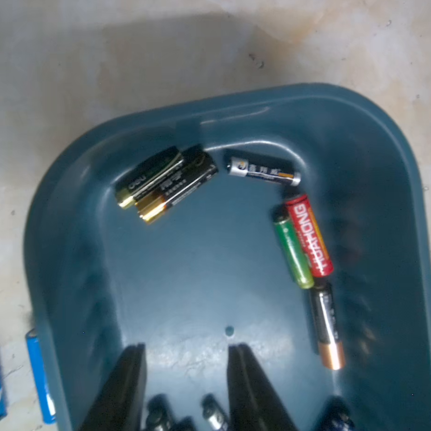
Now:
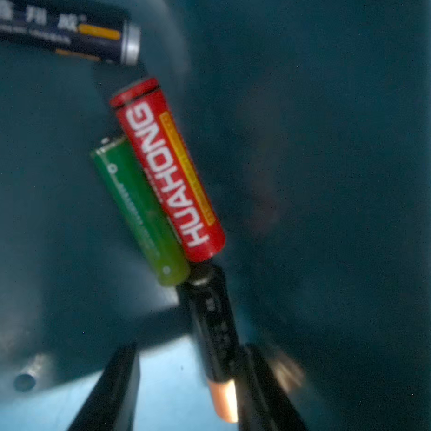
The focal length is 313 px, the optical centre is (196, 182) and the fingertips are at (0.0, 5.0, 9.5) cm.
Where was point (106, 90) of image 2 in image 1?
[285, 197]
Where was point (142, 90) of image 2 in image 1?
[301, 199]
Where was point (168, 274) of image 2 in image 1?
[303, 282]
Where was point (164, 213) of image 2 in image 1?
[305, 251]
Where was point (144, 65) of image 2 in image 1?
[301, 188]
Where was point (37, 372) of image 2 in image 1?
[236, 325]
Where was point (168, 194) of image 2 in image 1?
[309, 243]
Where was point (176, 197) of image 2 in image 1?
[312, 244]
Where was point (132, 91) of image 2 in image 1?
[297, 199]
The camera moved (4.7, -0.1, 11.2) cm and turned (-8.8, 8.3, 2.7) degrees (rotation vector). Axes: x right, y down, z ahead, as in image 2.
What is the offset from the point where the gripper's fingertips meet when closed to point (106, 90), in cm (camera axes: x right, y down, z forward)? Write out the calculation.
In image 1: (285, 197)
Lens distortion: small
Without the rotation = (285, 197) rotated by (8.8, -8.3, -2.7) degrees = (237, 146)
Disparity in x = 237 − 106 = 131 px
Pixels from centre = 237 − 196 = 41 px
Depth = (focal length × move right − pixels from centre × move ahead) ÷ disparity = (313 × 4.7 − 41 × 11.2) ÷ 131 = (1471.1 − 459.2) ÷ 131 = 1011.9 ÷ 131 = 7.7 cm
Right of the camera ≈ -2.2 cm
Down from the camera ≈ -2.1 cm
From the fingertips = (right, down, depth) − fingertips = (-2.2, -2.1, 7.7) − (0.0, 5.0, 9.5) = (-2.2, -7.1, -1.8) cm
Between the fingers? no
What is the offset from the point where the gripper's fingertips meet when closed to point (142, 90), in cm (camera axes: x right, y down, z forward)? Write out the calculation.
In image 1: (301, 199)
Lens distortion: small
Without the rotation = (301, 199) rotated by (8.8, -8.3, -2.7) degrees = (252, 147)
Disparity in x = 252 − 142 = 110 px
Pixels from centre = 252 − 196 = 56 px
Depth = (focal length × move right − pixels from centre × move ahead) ÷ disparity = (313 × 4.7 − 56 × 11.2) ÷ 110 = (1471.1 − 627.2) ÷ 110 = 843.9 ÷ 110 = 7.7 cm
Right of the camera ≈ -1.3 cm
Down from the camera ≈ -2.1 cm
From the fingertips = (right, down, depth) − fingertips = (-1.3, -2.1, 7.7) − (0.0, 5.0, 9.5) = (-1.3, -7.1, -1.8) cm
Between the fingers? no
